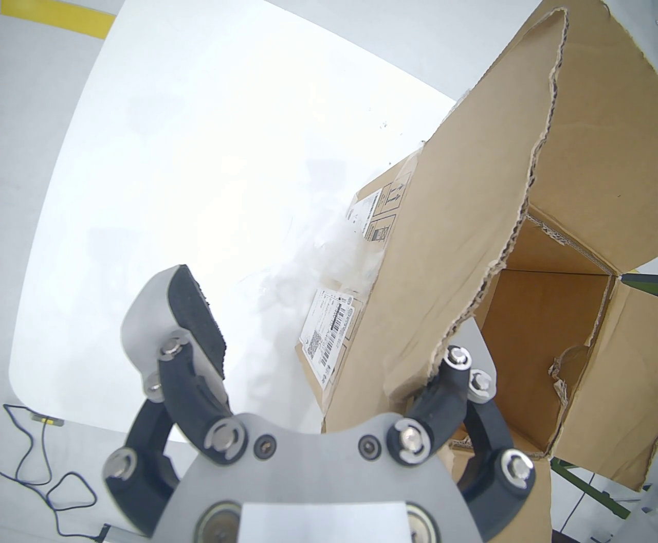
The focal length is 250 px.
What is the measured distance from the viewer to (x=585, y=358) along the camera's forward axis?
268mm

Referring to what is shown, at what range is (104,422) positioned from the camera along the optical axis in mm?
286

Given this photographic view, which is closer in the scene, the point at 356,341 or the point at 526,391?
the point at 356,341

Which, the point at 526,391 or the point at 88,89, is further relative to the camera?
the point at 526,391

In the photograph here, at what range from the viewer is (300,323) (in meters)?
0.34

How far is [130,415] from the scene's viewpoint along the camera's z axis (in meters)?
0.29

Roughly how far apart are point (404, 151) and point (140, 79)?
1.161ft

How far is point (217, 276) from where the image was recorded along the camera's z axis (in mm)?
309

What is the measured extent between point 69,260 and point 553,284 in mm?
624

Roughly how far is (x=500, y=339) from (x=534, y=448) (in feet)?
0.49

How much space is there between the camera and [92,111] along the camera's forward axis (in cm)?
26.3

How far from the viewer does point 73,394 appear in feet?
0.91

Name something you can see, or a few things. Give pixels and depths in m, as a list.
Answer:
- cardboard box (545, 330): 0.320 m
- white table (180, 155): 0.290 m

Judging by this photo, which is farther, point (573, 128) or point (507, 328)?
point (507, 328)

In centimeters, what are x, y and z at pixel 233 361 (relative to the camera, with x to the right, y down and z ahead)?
(-11.3, 11.5, 31.9)

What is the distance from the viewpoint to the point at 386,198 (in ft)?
0.74

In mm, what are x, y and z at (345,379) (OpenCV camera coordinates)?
(18, 75, 176)

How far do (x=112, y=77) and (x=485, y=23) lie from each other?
1.72 meters
